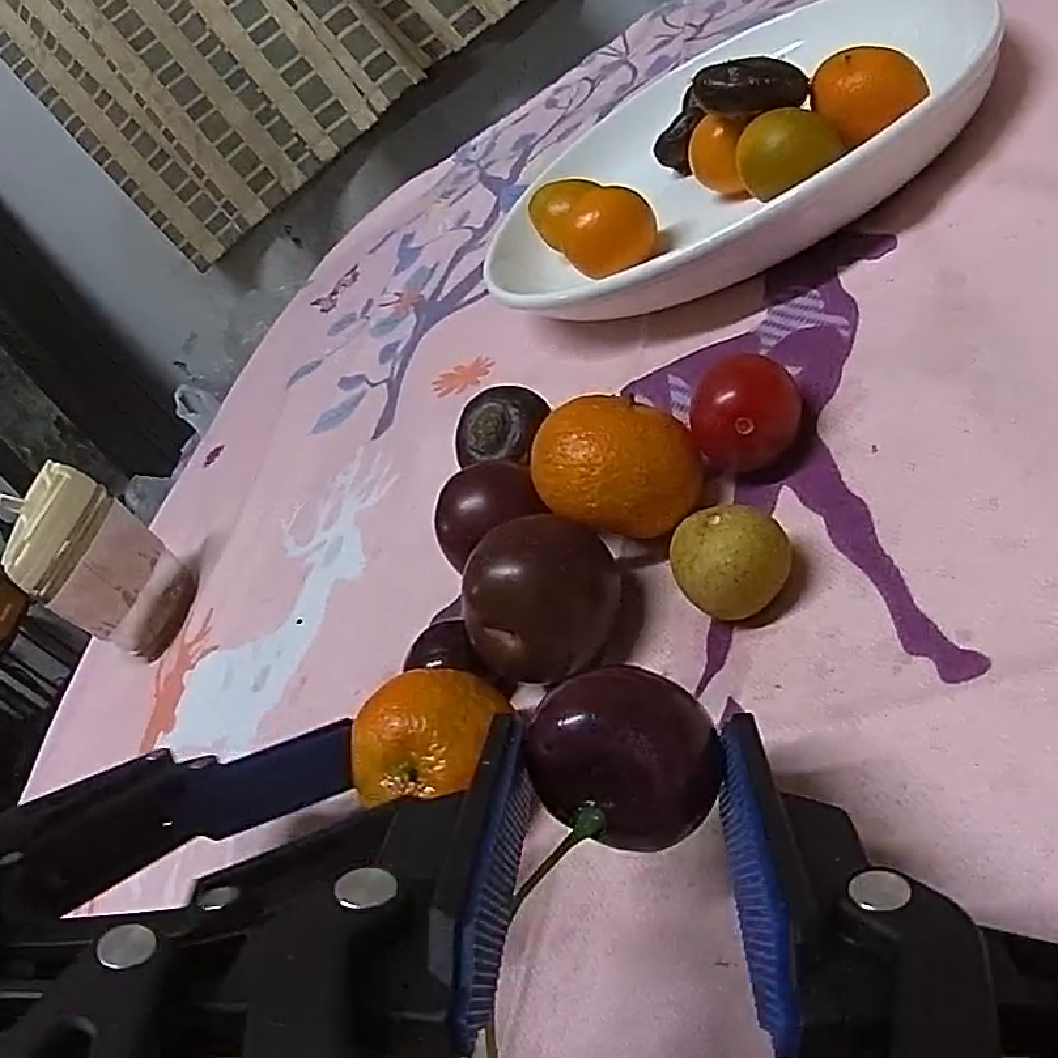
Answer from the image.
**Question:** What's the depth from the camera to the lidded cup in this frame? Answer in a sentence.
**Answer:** Measured from the camera, the lidded cup is 39.1 centimetres away.

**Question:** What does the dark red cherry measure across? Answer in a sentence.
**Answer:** A grasp on the dark red cherry requires a jaw opening of about 3.0 centimetres.

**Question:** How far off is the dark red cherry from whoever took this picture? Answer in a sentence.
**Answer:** The distance from the camera to the dark red cherry is 11.0 centimetres.

